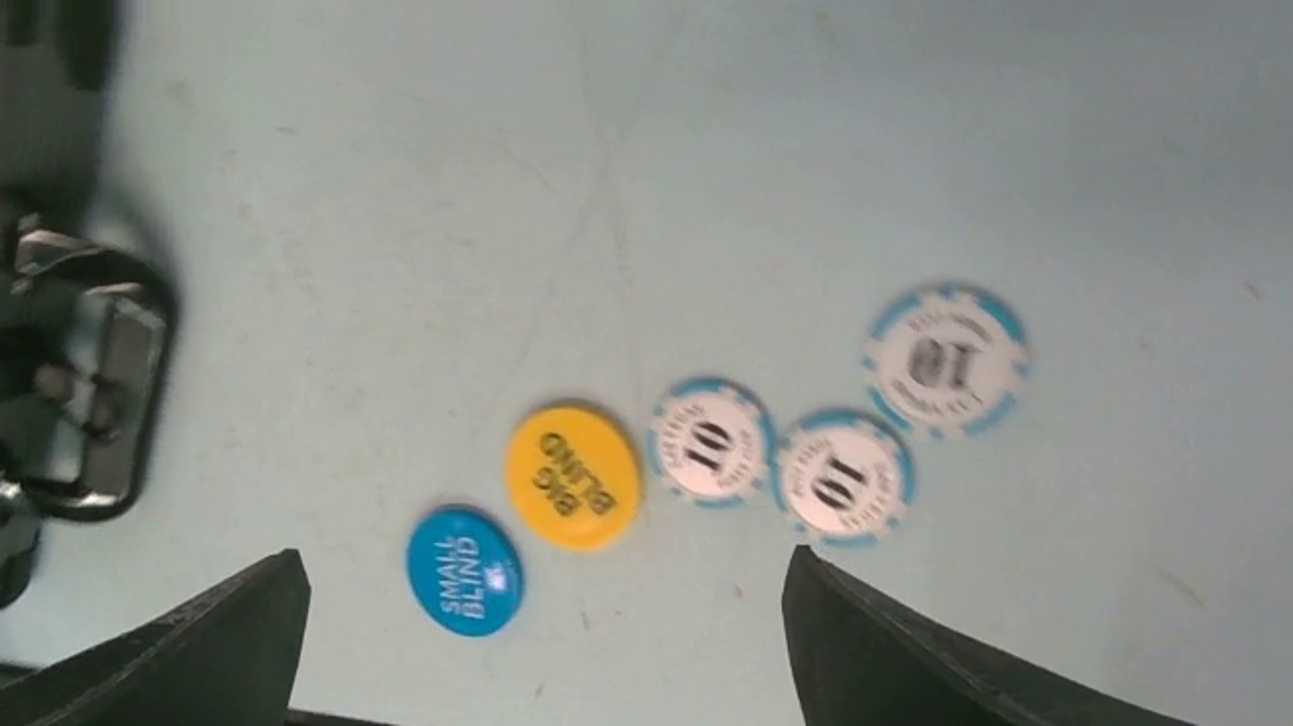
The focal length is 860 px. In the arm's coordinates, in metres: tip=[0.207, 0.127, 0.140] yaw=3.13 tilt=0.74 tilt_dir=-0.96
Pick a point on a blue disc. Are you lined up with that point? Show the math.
Blue disc: pixel (464, 557)
Spot straight below the gripper: (747, 416)
Error right in the image: about -0.101 m
Error up in the image: about -0.065 m
Image right, in the arm's axes = (cos(yaw), sin(yaw)) = (cos(3.13), sin(3.13)) = (-1.000, 0.012)
Image up, in the arm's axes = (-sin(yaw), cos(yaw)) = (-0.012, -1.000)
Move = error right * image right + error up * image up = -0.101 * (-1.000, 0.012) + (-0.065) * (-0.012, -1.000) = (0.102, 0.064) m
New position = tip + move = (0.207, 0.127) + (0.102, 0.064) = (0.309, 0.191) m
Length of the move = sqrt(0.102^2 + 0.064^2) = 0.120 m
Lined up (within 0.02 m)? 0.120 >= 0.02, so no
